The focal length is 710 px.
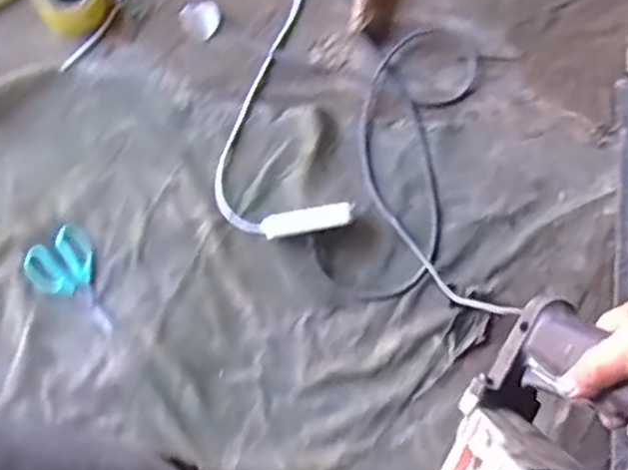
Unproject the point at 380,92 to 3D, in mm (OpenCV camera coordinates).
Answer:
(114, -242, 1208)

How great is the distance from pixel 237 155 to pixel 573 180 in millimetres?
552

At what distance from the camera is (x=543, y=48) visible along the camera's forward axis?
1242mm

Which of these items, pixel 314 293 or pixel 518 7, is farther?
pixel 518 7

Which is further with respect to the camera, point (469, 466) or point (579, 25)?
point (579, 25)

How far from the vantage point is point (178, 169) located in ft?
3.747

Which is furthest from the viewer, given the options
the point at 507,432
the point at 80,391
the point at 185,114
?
the point at 185,114

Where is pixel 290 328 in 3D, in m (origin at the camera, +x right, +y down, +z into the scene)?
(-0.038, 0.147, 1.107)

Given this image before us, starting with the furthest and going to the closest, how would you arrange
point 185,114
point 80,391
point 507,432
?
point 185,114 → point 80,391 → point 507,432

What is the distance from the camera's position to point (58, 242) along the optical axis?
1111 millimetres

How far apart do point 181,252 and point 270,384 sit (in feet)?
0.820

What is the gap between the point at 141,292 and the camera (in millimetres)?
1107

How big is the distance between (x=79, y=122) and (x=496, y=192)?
27.26 inches

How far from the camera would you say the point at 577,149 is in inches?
46.84

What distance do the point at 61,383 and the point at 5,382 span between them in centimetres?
7.8

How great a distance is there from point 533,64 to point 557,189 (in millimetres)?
238

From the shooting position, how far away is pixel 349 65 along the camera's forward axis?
1216 mm

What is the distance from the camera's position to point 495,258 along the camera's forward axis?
3.751 feet

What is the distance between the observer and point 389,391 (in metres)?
1.115

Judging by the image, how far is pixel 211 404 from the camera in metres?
1.079

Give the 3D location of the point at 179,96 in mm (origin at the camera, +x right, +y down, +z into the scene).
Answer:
(-228, -234, 1200)

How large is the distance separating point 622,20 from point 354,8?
0.474 meters

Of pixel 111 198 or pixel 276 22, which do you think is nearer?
pixel 111 198
